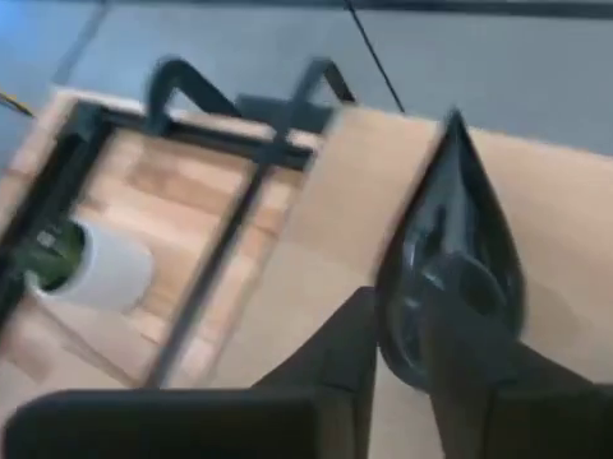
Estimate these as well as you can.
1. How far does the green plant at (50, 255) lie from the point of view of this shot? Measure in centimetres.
around 36.4 cm
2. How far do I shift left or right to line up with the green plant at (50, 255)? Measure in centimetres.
left: 28.7 cm
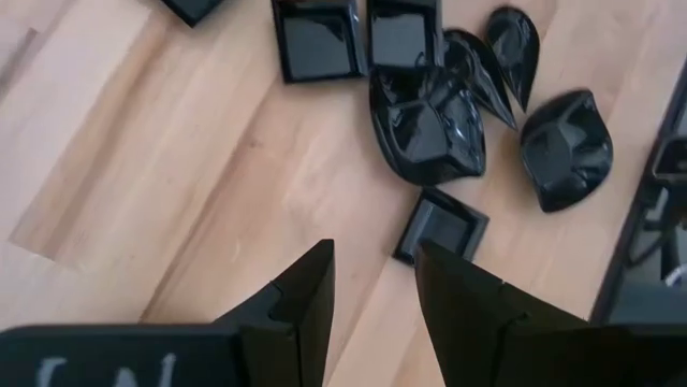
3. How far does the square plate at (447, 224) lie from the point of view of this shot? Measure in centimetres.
around 27.0 cm
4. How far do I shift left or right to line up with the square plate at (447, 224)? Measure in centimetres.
right: 6.8 cm
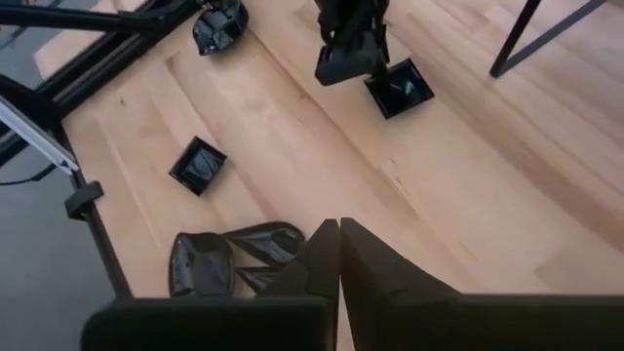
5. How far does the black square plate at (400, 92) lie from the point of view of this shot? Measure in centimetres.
around 37.9 cm
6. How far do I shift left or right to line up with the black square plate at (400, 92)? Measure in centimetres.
right: 9.7 cm
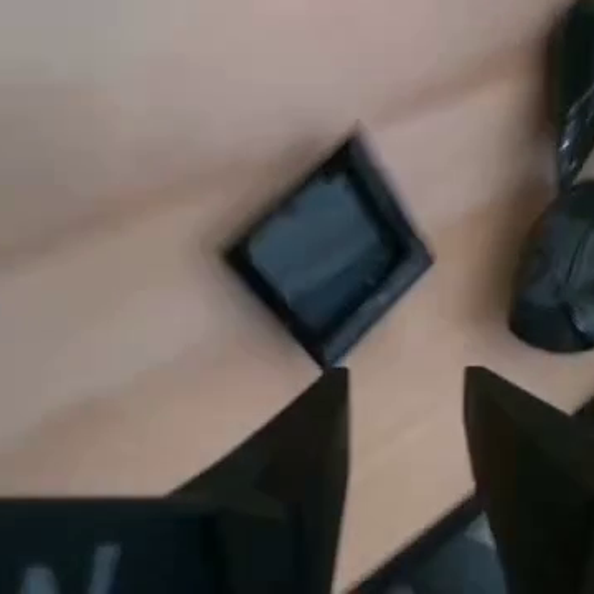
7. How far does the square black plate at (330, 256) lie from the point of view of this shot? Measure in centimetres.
around 19.1 cm
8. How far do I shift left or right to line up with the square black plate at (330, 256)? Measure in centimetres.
left: 2.2 cm
